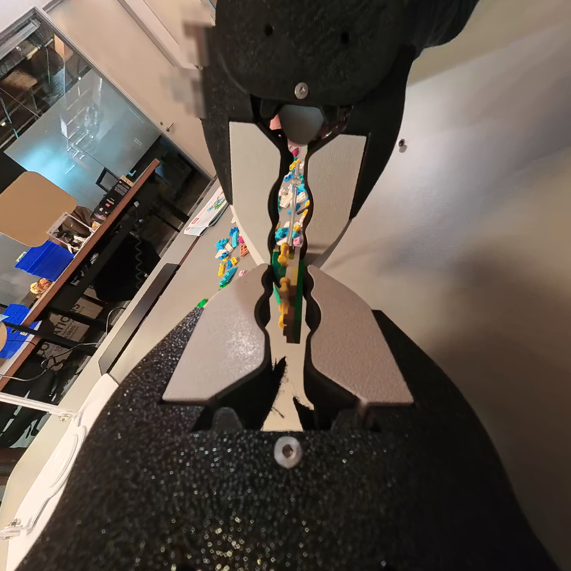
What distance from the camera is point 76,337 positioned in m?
3.168

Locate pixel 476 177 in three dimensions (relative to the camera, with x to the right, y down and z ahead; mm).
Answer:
(142, -80, 178)

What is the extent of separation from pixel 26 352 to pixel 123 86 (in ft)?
12.079

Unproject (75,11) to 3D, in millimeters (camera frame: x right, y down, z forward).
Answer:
(-2476, -3239, 2831)

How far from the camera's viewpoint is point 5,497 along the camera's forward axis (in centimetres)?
43.7

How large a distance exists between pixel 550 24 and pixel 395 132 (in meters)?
0.259

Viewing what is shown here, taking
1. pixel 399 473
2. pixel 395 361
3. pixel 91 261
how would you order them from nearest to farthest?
pixel 399 473, pixel 395 361, pixel 91 261

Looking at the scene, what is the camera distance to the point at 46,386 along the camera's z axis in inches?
79.06

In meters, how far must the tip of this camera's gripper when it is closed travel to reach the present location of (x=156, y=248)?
4.105

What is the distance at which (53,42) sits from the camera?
275.9 centimetres

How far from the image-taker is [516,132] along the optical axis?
176 mm

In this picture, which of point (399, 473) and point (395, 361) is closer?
point (399, 473)

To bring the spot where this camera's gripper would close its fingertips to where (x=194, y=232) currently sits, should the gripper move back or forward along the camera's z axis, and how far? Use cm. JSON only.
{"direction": "forward", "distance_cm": 39.7}

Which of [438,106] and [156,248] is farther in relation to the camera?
[156,248]

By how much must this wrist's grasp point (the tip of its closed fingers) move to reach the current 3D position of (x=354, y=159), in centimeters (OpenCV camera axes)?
(3.4, -5.3, -2.5)

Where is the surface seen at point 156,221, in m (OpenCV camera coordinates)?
(-2.050, -1.017, 3.800)

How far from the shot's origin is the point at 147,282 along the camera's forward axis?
23.57 inches

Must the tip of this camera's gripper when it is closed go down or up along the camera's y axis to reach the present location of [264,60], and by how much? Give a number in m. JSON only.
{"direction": "up", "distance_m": 0.084}

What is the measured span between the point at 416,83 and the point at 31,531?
0.749 metres

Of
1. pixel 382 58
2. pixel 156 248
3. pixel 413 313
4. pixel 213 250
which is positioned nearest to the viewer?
pixel 382 58

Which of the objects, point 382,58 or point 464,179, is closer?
point 382,58

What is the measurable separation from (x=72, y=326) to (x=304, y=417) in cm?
414.1

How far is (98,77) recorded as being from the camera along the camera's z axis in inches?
119.61

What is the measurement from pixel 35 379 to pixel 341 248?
1874 mm

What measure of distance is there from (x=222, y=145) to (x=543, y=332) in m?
0.180

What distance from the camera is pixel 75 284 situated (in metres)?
1.432

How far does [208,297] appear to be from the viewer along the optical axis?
1.149 feet
